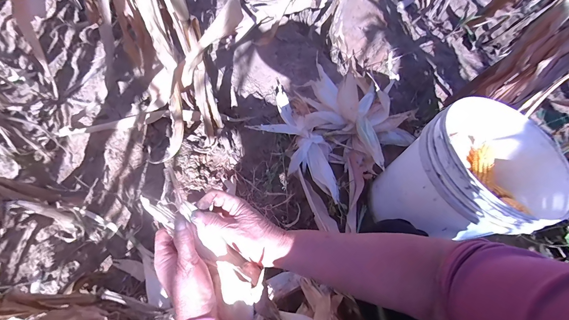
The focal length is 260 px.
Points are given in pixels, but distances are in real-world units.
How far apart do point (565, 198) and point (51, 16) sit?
1954 millimetres

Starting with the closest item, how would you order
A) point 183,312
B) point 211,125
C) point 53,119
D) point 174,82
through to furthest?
point 183,312 < point 174,82 < point 211,125 < point 53,119

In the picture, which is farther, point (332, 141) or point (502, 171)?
point (332, 141)

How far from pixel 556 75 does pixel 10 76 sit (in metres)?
1.89

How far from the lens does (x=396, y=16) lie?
4.719 ft

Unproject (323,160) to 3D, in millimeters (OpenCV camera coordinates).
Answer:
(127, 1, 841)

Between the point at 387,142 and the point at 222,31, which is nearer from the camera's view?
the point at 222,31

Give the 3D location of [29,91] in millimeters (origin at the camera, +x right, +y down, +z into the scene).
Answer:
(-1019, -272, 1027)

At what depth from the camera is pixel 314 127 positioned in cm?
91.9

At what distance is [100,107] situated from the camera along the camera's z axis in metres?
1.00

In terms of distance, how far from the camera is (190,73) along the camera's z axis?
1.982 feet

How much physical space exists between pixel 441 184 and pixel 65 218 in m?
0.98

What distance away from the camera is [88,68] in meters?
1.07

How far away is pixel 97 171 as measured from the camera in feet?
3.00

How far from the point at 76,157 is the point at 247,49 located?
81.4 centimetres

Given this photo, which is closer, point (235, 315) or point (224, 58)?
point (235, 315)

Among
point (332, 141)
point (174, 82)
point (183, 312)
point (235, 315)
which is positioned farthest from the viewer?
point (332, 141)

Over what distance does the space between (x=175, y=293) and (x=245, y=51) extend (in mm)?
1101

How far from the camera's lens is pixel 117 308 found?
0.63 metres

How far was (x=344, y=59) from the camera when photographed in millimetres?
1275

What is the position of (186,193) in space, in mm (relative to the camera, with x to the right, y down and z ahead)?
(-314, 105, 821)

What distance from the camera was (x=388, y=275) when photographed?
0.31 meters

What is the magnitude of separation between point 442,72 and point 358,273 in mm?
1277
